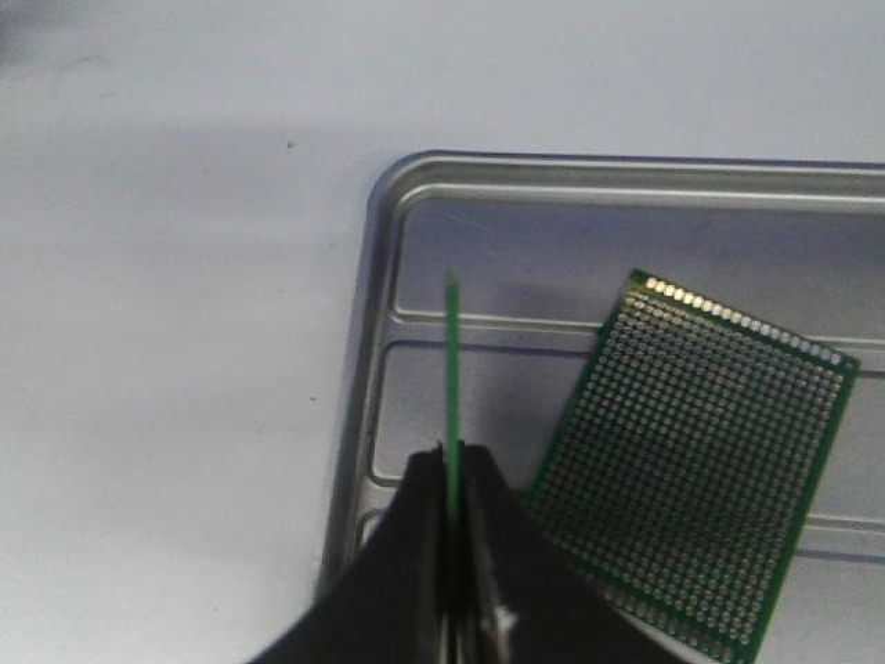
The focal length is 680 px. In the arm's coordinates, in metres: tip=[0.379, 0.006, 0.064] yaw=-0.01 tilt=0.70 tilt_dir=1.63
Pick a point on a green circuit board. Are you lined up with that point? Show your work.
Green circuit board: at (678, 477)
Going straight down, the gripper lands at: (468, 520)
Error right in the image ~ 0.051 m
Error up in the image ~ 0.010 m
Image right, in the arm's axes = (cos(yaw), sin(yaw)) = (cos(-0.01), sin(-0.01)) = (1.000, -0.010)
Image up, in the arm's axes = (-sin(yaw), cos(yaw)) = (0.010, 1.000)
Move = error right * image right + error up * image up = 0.051 * (1.000, -0.010) + 0.010 * (0.010, 1.000) = (0.051, 0.009) m
New position = tip + move = (0.379, 0.006) + (0.051, 0.009) = (0.430, 0.015) m
Length of the move = sqrt(0.051**2 + 0.009**2) = 0.052 m
Lined up (within 0.02 m)? 0.052 >= 0.02, so no
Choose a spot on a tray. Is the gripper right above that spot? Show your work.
Tray: at (542, 235)
Going straight down, the gripper lands at: (468, 520)
Error right in the image ~ 0.022 m
Error up in the image ~ 0.077 m
Image right, in the arm's axes = (cos(yaw), sin(yaw)) = (cos(-0.01), sin(-0.01)) = (1.000, -0.010)
Image up, in the arm's axes = (-sin(yaw), cos(yaw)) = (0.010, 1.000)
Move = error right * image right + error up * image up = 0.022 * (1.000, -0.010) + 0.077 * (0.010, 1.000) = (0.023, 0.077) m
New position = tip + move = (0.379, 0.006) + (0.023, 0.077) = (0.402, 0.083) m
Length of the move = sqrt(0.023**2 + 0.077**2) = 0.080 m
Lined up (within 0.02 m)? 0.080 >= 0.02, so no
